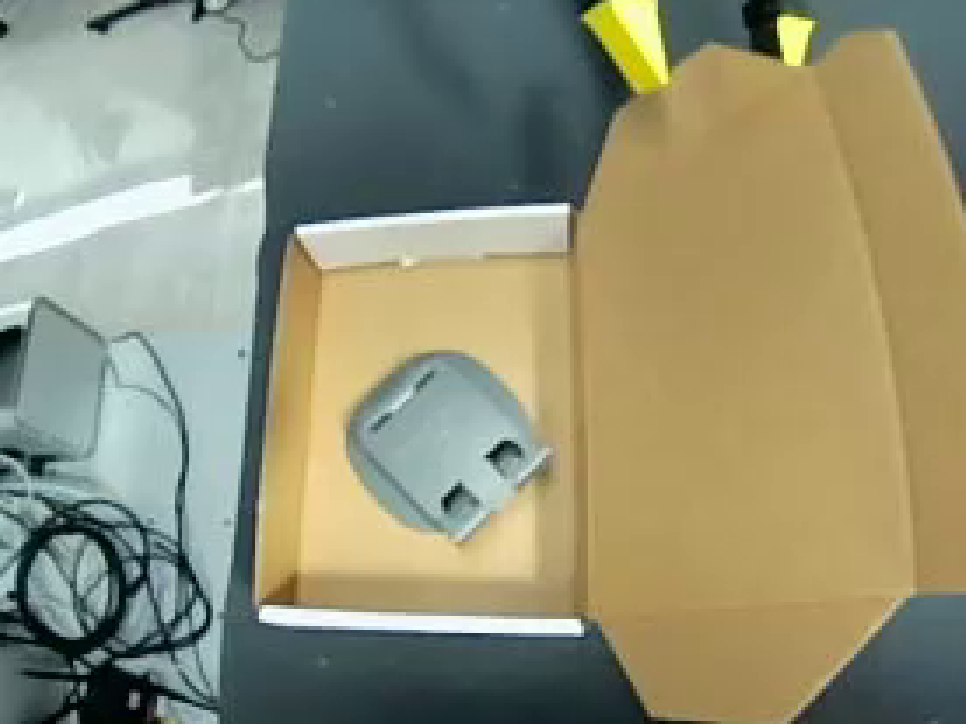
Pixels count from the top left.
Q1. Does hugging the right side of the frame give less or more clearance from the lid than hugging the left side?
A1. less

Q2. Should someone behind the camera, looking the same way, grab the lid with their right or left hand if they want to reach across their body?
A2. left

